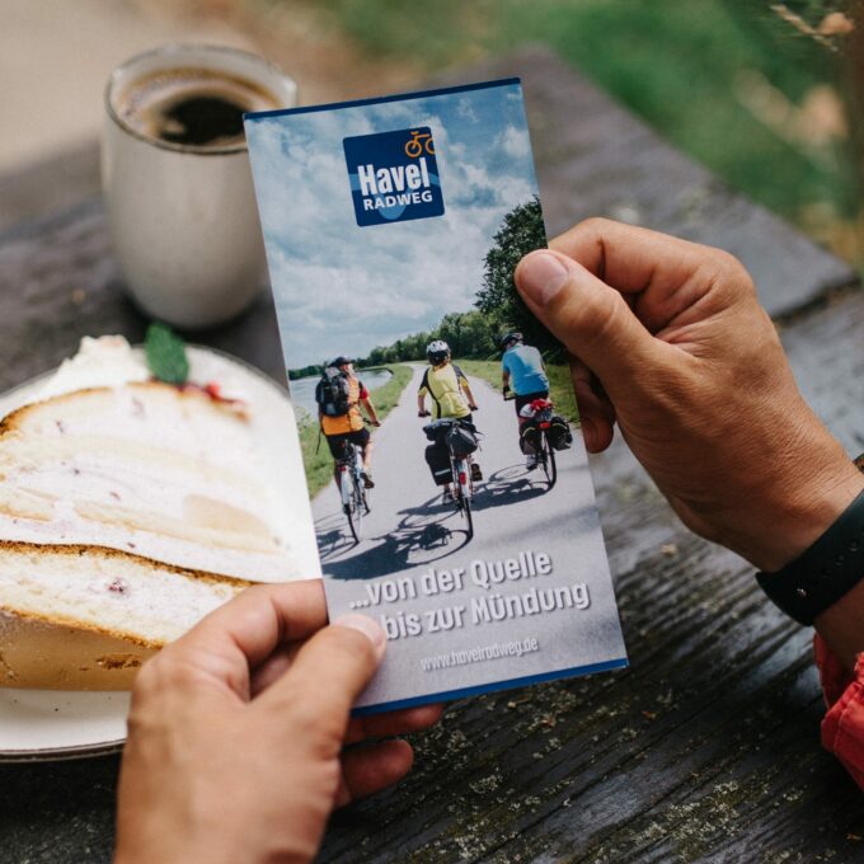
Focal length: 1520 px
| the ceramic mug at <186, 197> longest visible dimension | 12.2 cm |
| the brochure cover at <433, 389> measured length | 19.5 cm |
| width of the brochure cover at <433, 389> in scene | 8.6 cm |
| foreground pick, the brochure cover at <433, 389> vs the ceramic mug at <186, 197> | the brochure cover |
